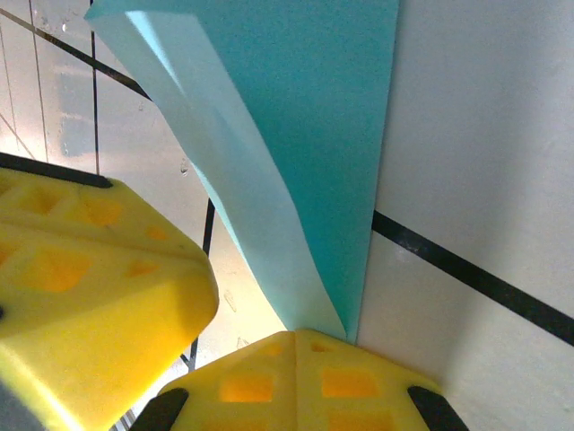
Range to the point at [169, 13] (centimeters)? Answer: 6.3 cm
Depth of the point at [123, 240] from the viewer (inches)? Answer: 2.9 in
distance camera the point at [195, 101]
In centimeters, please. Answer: 7.2 cm
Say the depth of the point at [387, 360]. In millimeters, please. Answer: 77 mm
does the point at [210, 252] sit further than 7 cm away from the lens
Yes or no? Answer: yes
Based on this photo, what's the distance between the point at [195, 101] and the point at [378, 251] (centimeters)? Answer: 4.9 cm
